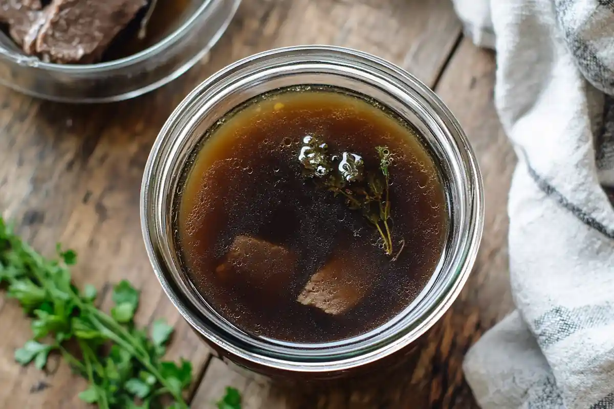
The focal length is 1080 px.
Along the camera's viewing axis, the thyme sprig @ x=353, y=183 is 33 centimeters out.
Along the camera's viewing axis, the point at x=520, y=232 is 37 centimeters out.
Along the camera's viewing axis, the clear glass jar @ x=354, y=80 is 34 centimeters out.
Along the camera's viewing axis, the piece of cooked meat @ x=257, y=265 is 32 centimeters out.
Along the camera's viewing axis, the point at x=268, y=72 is 34 centimeters out.
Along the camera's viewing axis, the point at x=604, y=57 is 35 centimeters out.
